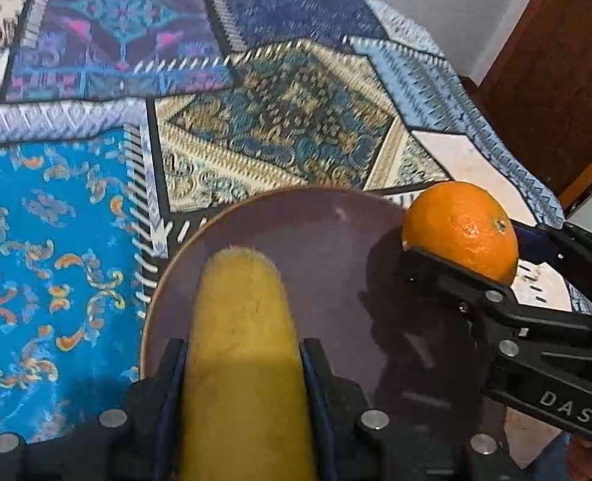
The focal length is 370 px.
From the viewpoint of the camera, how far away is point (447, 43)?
5.389 feet

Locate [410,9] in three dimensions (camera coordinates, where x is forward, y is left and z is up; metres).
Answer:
(1.374, -0.548, 1.032)

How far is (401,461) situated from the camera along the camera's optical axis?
64 mm

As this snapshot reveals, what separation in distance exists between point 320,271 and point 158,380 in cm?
11.7

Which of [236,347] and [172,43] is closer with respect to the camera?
[236,347]

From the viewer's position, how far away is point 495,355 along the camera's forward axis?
0.098 m

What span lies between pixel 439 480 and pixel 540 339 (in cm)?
7.3

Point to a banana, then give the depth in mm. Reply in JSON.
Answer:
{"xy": [245, 397], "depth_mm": 86}

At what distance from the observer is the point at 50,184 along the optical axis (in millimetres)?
187

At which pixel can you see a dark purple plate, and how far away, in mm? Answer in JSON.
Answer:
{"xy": [341, 241], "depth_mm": 201}

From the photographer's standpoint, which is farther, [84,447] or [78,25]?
[78,25]

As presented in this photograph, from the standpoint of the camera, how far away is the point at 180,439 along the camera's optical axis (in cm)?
8.2

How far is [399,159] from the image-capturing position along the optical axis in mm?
299

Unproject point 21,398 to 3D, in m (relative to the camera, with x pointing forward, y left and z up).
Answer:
(0.114, 0.115, -0.068)

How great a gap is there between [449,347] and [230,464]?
0.156m

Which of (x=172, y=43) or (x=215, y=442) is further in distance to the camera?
(x=172, y=43)

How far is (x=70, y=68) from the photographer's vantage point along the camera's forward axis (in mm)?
238

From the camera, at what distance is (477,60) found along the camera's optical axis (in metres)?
1.844
